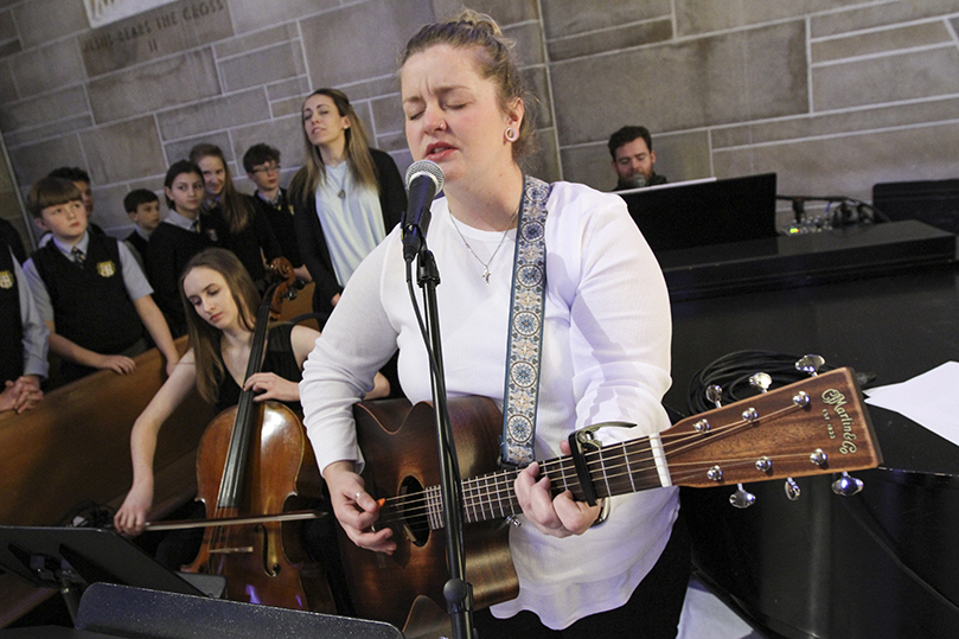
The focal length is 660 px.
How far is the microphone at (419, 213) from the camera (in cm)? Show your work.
Edge pixels: (419, 160), (412, 261)
Actual size parallel to the image plane: about 13.2 cm
Apparent size = sqrt((419 - 412)^2 + (261 - 160)^2) = 101 px
Depth = focal length * actual size / apparent size = 660 * 13.2 / 101 = 86.3 cm
